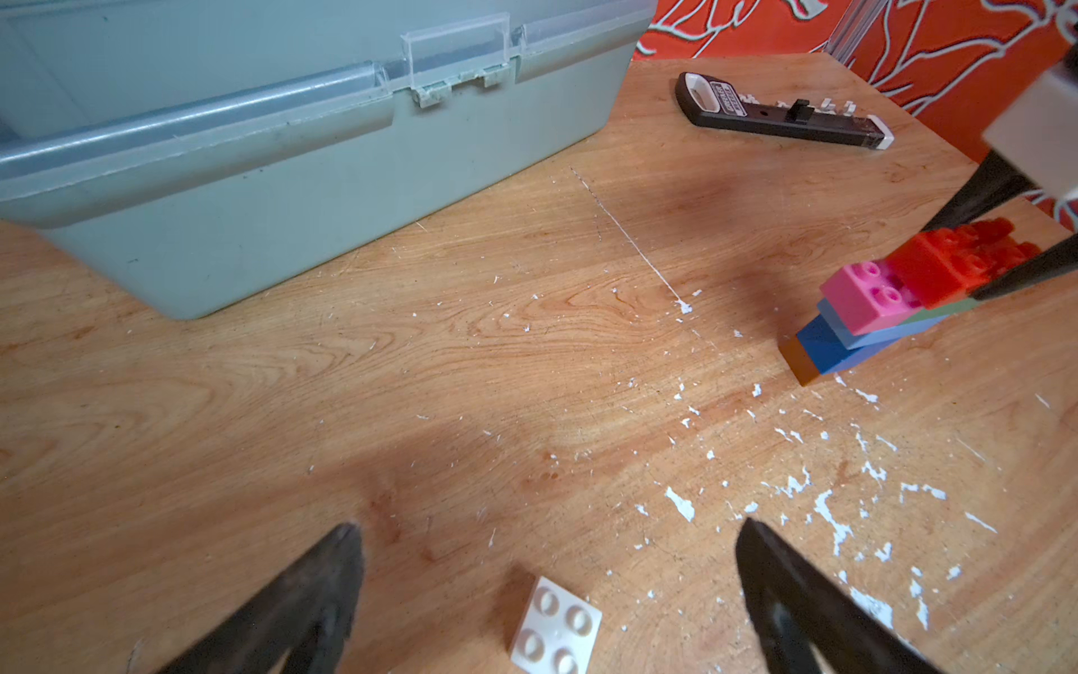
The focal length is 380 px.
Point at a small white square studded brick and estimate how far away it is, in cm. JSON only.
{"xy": [559, 625], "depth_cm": 16.8}
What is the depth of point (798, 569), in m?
0.075
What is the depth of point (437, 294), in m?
0.276
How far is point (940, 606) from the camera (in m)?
0.215
